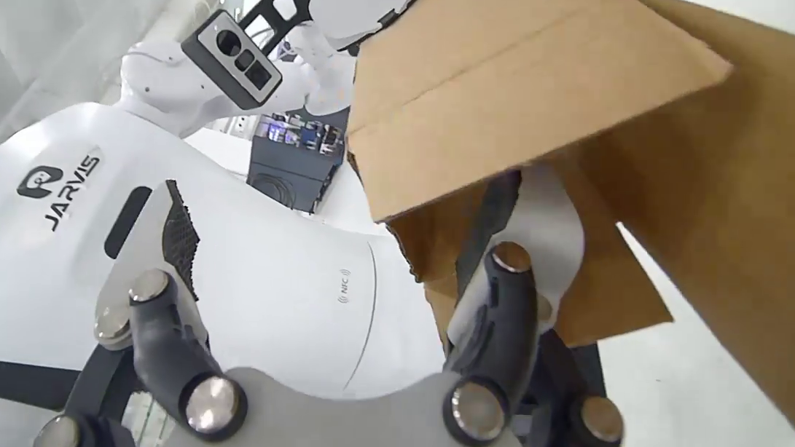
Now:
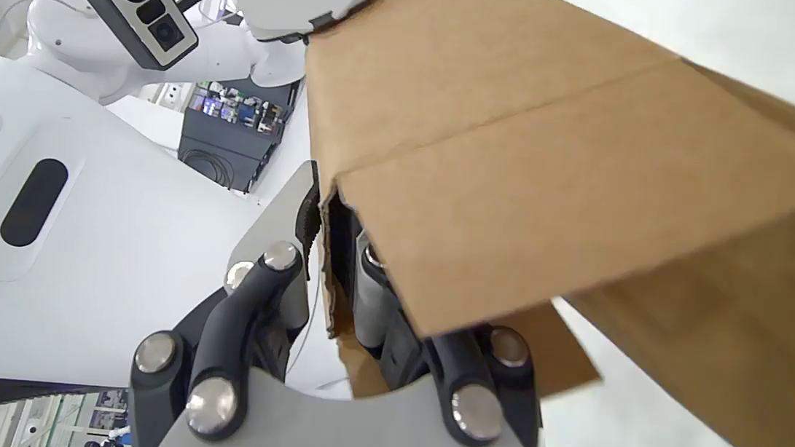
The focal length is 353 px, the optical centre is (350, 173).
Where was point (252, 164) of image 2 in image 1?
[315, 185]
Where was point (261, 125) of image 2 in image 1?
[323, 147]
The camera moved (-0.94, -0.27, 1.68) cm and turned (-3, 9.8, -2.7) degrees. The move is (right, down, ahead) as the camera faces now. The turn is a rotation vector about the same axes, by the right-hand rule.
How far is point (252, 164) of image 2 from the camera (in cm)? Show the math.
Same point in image 1: (315, 185)
Lens distortion: small
Corrected for the turn = (315, 185) rotated by (3, -9.8, 2.7) degrees = (252, 163)
Shift in y = 163 - 164 = -1 px, too small to triangulate
Depth by eye ~ 497.5 cm
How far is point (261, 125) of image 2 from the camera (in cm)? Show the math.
Same point in image 1: (323, 147)
Lens distortion: small
Corrected for the turn = (323, 147) rotated by (3, -9.8, 2.7) degrees = (262, 125)
Shift in x = 262 - 261 = 1 px, too small to triangulate
Depth by eye ~ 497.6 cm
